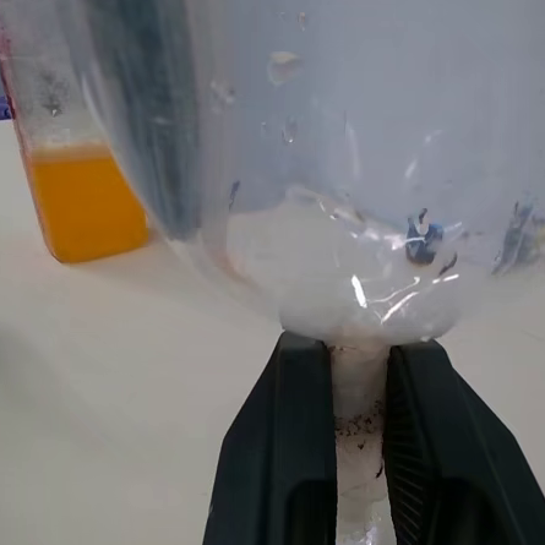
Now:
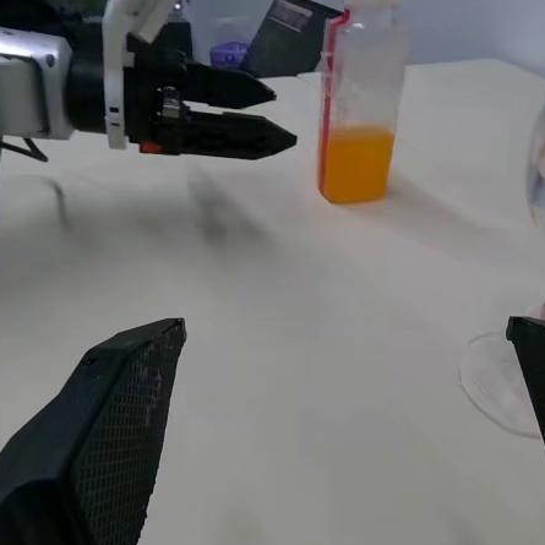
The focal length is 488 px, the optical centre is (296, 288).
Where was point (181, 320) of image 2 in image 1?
on the gripper
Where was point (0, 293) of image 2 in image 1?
out of view
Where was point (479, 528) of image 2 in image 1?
out of view
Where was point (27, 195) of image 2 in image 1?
out of view
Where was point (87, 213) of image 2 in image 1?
out of view
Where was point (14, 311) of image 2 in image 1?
out of view
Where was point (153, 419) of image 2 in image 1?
on the gripper
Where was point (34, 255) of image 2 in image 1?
out of view
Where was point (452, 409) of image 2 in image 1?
out of view
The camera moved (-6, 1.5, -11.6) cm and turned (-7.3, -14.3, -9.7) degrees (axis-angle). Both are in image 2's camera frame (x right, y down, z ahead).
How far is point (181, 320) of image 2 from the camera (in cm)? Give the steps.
In image 1: it moves with the camera, so can't triangulate
Depth by eye ≈ 10.4 cm
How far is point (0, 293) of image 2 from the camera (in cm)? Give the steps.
In image 1: out of view, so can't triangulate
Depth by eye ≈ 29.0 cm
